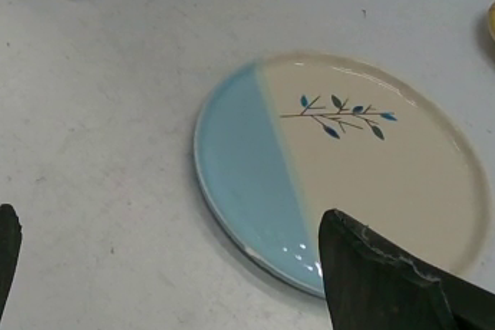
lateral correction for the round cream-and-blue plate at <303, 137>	Right.
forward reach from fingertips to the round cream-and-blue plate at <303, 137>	0.185 m.
